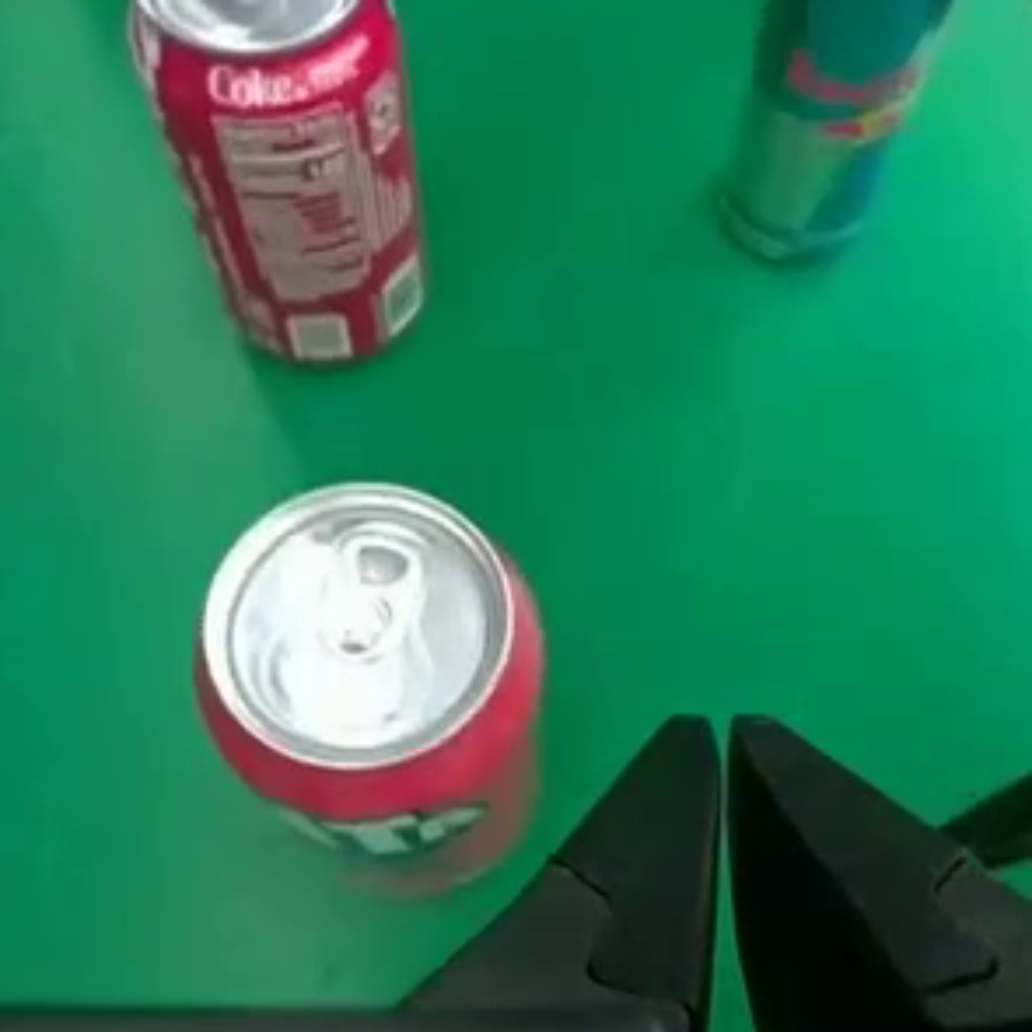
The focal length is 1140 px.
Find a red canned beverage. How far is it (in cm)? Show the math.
Location: (372, 645)
Endpoints: (196, 669), (541, 697)
Span in pixels = √((541 - 196)² + (697 - 669)²) = 346 px
Physical span ≈ 6.1 cm
Depth = focal length × physical span / span in pixels = 1140 × 6.1 / 346 = 20.1 cm
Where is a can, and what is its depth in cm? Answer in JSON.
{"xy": [271, 64], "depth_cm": 25.8}
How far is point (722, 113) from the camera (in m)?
0.421
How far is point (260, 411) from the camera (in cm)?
35.5
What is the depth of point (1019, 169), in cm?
42.3
